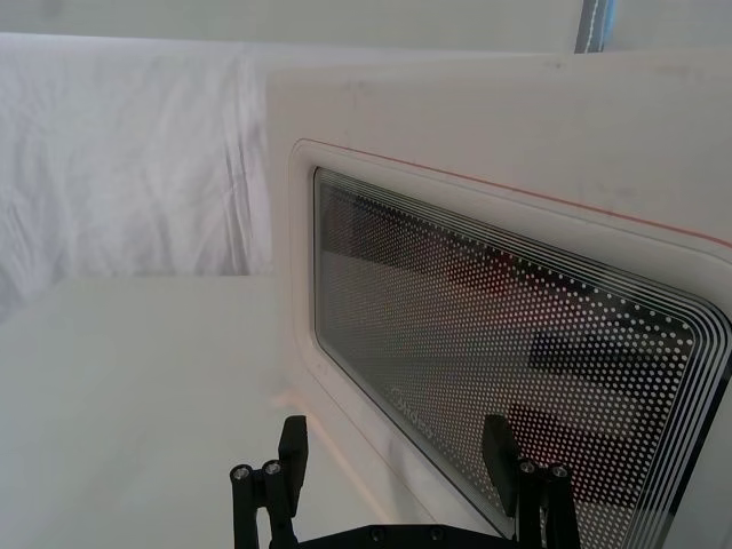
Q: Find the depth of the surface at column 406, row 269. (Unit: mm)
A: Roughly 223 millimetres.
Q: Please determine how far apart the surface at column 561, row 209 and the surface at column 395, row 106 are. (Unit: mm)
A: It comes to 86 millimetres.
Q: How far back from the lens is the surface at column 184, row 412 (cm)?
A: 36.3 centimetres, roughly.
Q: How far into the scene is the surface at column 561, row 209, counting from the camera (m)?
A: Estimated at 0.150 metres.
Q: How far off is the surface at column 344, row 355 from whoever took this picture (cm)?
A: 29.6 centimetres.
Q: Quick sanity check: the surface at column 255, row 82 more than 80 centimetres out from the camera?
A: nope
